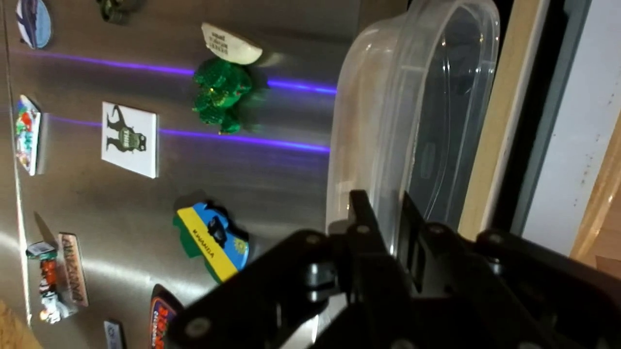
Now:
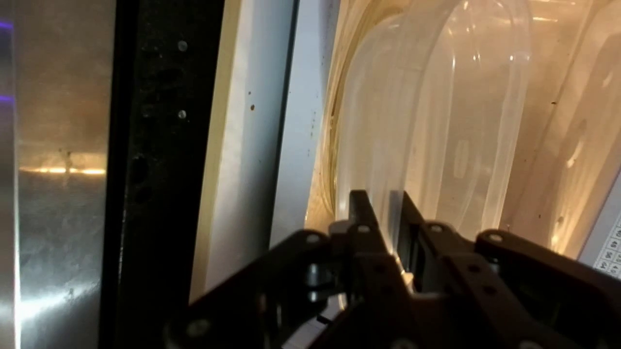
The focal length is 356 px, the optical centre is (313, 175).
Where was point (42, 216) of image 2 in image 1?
hidden
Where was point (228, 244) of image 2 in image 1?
hidden
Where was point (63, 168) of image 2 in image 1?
hidden
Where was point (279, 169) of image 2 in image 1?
[528, 220]
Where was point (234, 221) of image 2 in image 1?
hidden
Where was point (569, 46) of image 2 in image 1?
out of view
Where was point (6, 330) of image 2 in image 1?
out of view
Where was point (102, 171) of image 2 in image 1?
hidden
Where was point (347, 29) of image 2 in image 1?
out of view
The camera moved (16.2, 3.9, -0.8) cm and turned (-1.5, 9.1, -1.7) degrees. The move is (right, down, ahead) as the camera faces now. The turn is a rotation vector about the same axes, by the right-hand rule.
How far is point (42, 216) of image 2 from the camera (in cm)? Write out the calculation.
Match in image 1: hidden, so can't triangulate
Depth ≈ 24.9 cm
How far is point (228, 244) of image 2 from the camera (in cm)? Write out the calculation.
Match in image 1: hidden, so can't triangulate
Depth ≈ 34.1 cm
